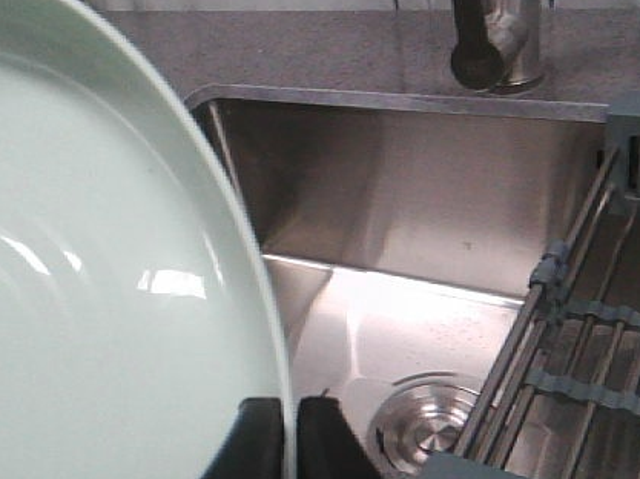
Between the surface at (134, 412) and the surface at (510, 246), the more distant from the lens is the surface at (510, 246).
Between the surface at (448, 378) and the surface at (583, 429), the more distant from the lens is the surface at (448, 378).
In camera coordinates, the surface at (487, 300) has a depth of 27.5 inches.
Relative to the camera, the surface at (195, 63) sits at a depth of 30.8 inches.
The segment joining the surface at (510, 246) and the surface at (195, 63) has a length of 14.4 inches.
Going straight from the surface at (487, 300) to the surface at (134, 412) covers 23.2 inches.
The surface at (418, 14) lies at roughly 30.0 inches from the camera.
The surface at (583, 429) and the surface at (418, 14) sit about 18.8 inches from each other.
